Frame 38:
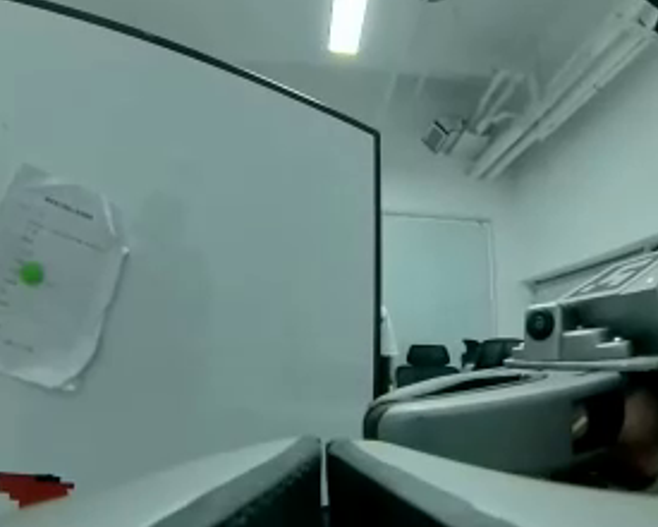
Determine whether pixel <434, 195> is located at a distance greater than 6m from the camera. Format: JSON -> {"estimate": false}
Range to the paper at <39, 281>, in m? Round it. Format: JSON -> {"estimate_m": 0.4}
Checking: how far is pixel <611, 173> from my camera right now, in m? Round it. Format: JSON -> {"estimate_m": 2.2}
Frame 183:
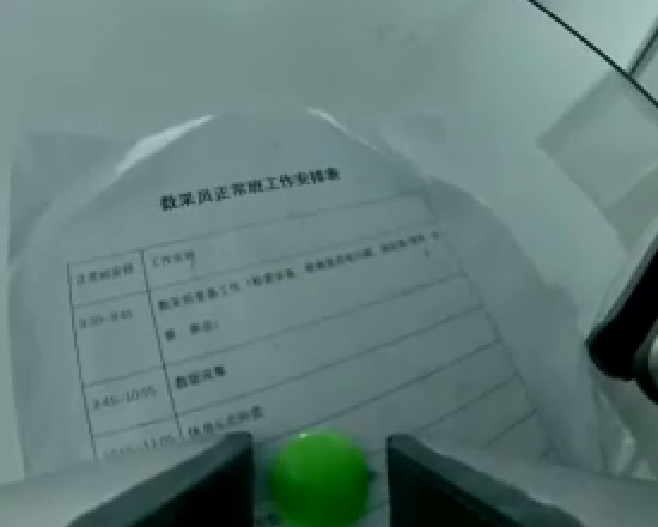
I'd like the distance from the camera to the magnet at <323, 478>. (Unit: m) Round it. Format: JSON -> {"estimate_m": 0.1}
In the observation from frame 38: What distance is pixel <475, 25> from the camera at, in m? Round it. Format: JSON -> {"estimate_m": 2.3}
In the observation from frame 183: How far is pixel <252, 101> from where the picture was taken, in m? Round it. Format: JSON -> {"estimate_m": 0.2}
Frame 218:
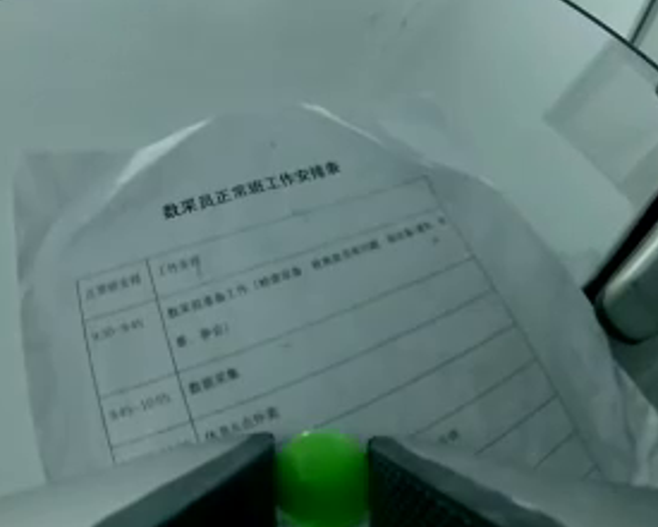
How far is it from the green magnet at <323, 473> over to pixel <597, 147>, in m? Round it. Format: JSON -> {"estimate_m": 0.3}
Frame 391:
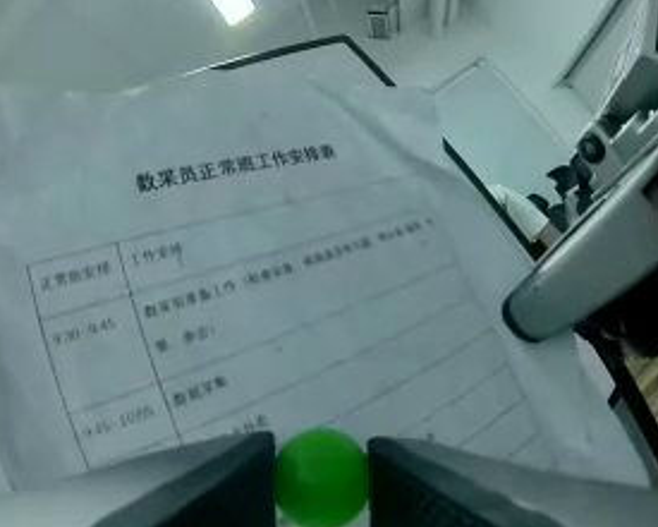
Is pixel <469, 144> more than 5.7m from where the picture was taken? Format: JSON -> {"estimate": false}
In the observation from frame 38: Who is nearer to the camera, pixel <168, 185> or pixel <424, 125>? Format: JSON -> {"estimate": "pixel <168, 185>"}
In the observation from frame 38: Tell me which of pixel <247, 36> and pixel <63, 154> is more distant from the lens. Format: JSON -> {"estimate": "pixel <247, 36>"}
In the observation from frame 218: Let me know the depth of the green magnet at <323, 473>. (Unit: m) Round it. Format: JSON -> {"estimate_m": 0.1}
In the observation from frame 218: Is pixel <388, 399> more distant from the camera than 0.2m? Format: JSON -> {"estimate": false}
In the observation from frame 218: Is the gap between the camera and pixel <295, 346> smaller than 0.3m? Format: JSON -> {"estimate": true}
